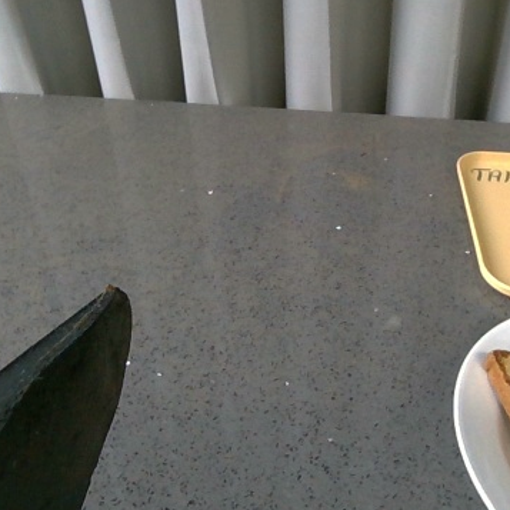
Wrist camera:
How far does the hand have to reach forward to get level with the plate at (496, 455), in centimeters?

11.8 centimeters

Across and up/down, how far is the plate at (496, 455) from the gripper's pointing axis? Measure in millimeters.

97 millimeters to the right; 213 millimeters down

